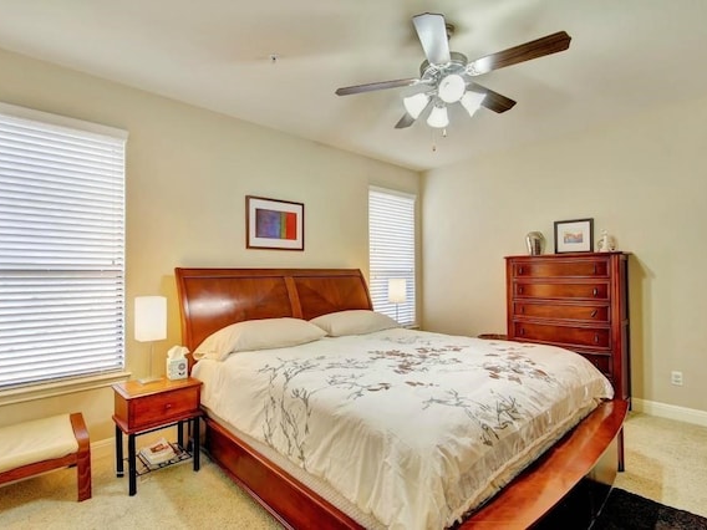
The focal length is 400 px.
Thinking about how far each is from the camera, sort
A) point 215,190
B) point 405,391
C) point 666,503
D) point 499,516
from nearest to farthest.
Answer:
1. point 499,516
2. point 405,391
3. point 666,503
4. point 215,190

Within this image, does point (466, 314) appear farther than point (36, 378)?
Yes

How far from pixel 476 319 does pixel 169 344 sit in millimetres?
3545

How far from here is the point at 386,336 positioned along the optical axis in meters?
3.57

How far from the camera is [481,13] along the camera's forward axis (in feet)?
7.35

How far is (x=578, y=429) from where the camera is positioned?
7.61 ft

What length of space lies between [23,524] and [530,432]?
2.68m

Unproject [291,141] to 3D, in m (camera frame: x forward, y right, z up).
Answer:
(4.12, -0.65, 1.29)

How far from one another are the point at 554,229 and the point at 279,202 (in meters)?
2.94

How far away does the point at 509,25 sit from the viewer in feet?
7.72

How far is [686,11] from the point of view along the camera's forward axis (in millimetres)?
2296

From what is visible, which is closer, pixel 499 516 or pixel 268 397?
pixel 499 516

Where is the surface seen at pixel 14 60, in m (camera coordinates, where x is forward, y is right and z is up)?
(2.56, -2.25, 1.36)

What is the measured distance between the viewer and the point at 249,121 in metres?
3.77

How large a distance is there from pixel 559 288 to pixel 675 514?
208 cm

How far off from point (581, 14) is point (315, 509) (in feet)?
9.67

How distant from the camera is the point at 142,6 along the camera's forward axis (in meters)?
2.14

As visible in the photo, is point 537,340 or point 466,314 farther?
point 466,314

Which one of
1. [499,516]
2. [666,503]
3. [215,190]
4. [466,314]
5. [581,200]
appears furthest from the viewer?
[466,314]

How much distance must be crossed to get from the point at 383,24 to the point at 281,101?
1279mm

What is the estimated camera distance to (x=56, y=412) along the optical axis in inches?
105

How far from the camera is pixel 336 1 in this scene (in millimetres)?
2134

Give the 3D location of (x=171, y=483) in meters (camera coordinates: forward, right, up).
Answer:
(2.52, -1.17, -1.40)
